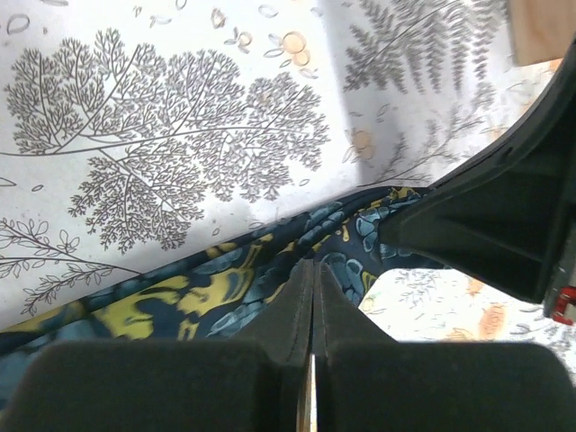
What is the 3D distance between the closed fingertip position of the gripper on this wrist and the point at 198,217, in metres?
0.063

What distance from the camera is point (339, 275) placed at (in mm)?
185

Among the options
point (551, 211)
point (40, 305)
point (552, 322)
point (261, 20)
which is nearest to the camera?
point (551, 211)

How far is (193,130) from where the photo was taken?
0.572 ft

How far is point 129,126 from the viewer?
0.164m

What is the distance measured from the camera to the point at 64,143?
15.7 centimetres

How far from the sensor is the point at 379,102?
21.0 cm

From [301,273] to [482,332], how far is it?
0.666ft

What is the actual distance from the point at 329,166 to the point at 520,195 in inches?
3.62

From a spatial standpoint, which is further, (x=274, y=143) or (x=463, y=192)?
(x=274, y=143)

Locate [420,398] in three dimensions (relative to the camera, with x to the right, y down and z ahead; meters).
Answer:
(0.011, 0.015, 0.030)

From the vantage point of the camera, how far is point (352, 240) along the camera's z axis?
0.192 m

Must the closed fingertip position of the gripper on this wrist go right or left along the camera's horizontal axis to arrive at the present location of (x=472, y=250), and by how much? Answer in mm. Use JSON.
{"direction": "right", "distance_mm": 75}

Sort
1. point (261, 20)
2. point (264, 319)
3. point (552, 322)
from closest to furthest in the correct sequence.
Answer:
1. point (264, 319)
2. point (261, 20)
3. point (552, 322)

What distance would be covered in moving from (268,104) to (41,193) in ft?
0.330

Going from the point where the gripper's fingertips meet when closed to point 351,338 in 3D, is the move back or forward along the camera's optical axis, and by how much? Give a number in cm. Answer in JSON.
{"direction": "back", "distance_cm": 7.1}

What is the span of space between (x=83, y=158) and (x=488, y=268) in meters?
0.178

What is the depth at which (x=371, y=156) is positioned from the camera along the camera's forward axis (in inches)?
8.33

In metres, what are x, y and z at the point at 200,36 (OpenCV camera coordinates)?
(-0.038, -0.078, 0.171)

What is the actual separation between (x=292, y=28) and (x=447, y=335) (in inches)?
8.29

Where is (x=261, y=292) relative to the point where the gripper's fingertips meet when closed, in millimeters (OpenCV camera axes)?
(-23, 15, 32)

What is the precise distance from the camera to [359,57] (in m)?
0.202

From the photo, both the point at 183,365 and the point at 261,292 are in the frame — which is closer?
the point at 183,365

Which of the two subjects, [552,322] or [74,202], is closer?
[74,202]

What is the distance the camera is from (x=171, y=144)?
172 millimetres

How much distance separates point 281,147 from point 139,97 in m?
0.065

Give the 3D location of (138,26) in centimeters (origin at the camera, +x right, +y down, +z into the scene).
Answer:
(-6.0, -7.7, 16.2)
